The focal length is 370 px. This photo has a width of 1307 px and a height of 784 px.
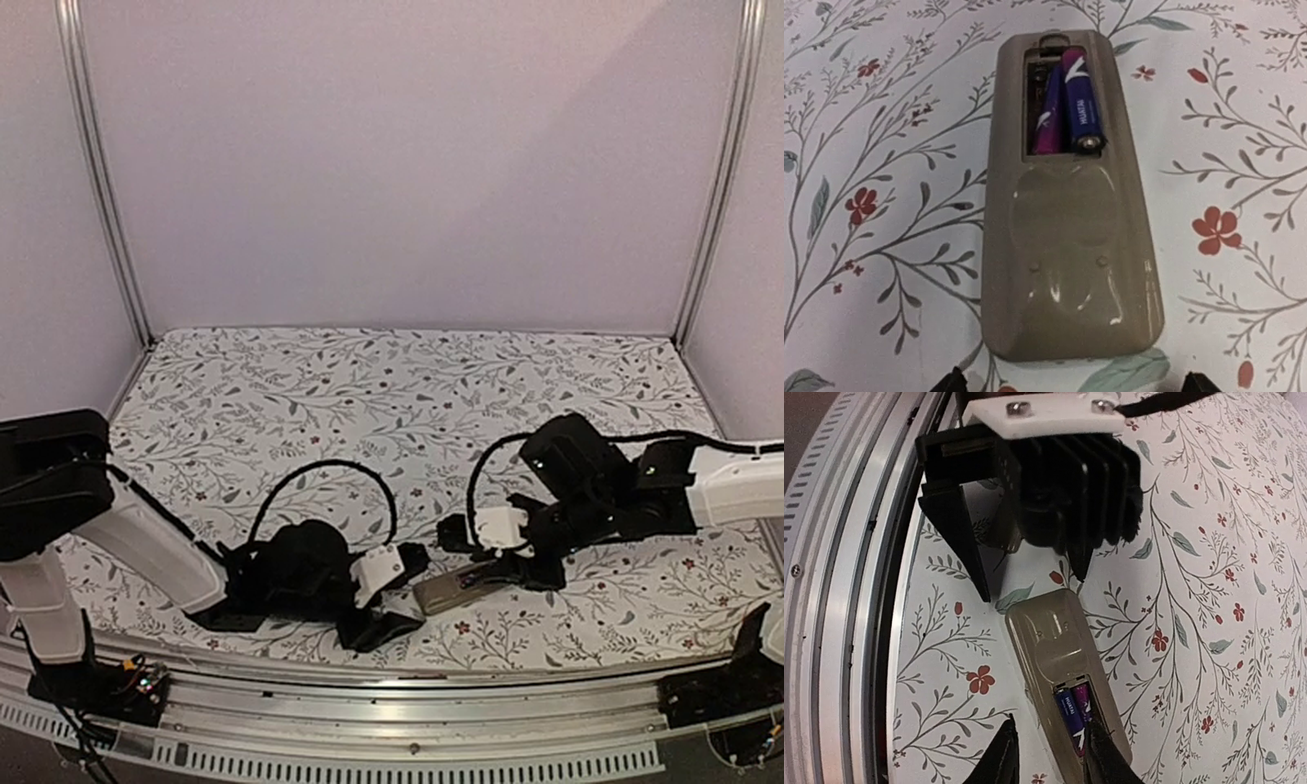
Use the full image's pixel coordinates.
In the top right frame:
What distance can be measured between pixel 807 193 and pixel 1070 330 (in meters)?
0.126

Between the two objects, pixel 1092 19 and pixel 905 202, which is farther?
pixel 1092 19

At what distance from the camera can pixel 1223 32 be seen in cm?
17.7

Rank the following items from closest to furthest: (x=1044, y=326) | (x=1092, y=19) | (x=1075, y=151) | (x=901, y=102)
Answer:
(x=1044, y=326) < (x=1075, y=151) < (x=901, y=102) < (x=1092, y=19)

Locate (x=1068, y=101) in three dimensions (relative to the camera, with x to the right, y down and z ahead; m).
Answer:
(0.007, -0.030, 0.117)

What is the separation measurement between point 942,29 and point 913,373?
17.4 cm

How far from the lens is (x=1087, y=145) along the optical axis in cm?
10.7

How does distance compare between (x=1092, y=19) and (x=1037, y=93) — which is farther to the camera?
(x=1092, y=19)

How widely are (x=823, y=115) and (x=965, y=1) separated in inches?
4.26

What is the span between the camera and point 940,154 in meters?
0.144

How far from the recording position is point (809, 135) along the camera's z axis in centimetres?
15.9

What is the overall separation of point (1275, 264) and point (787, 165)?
0.209 metres

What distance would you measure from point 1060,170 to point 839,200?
0.094m

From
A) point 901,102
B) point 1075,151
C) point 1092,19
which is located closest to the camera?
point 1075,151

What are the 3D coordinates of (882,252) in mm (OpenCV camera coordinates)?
(-58, 20, 124)

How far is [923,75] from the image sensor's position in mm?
171

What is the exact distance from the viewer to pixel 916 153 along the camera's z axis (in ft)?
0.478

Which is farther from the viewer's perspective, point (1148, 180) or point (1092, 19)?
point (1092, 19)

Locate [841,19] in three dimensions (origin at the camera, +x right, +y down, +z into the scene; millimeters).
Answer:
(-144, -123, 218)

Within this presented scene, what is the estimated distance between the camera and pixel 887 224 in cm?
13.0

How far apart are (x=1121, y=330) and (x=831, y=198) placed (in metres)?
0.123

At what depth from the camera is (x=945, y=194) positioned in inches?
5.28

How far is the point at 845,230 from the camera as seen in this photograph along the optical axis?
0.130 m
